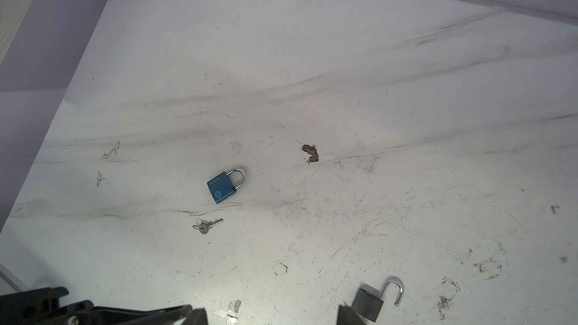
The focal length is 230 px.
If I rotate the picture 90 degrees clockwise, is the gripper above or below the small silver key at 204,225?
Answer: below
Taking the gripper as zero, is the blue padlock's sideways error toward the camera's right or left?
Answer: left
